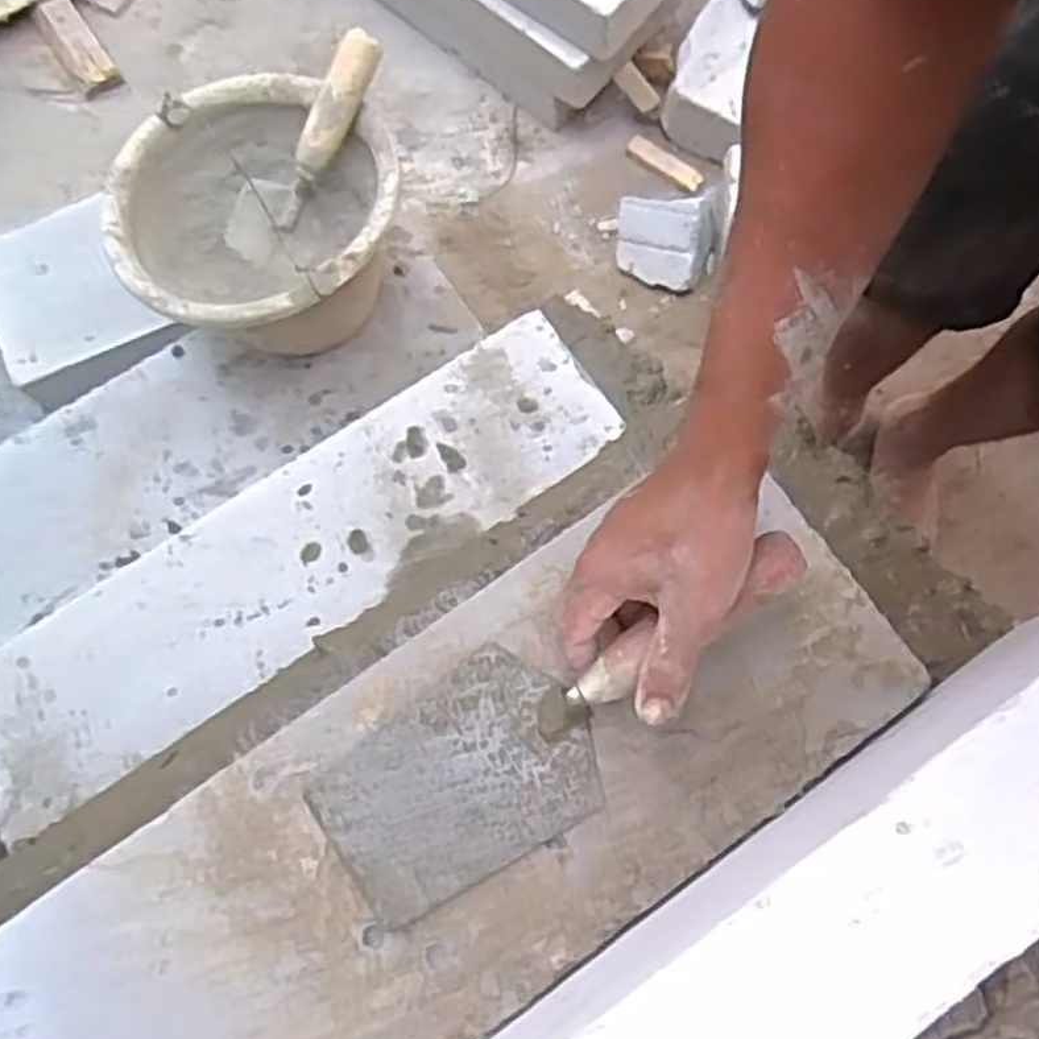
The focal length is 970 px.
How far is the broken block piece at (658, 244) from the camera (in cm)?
119.0
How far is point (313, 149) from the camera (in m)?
0.881
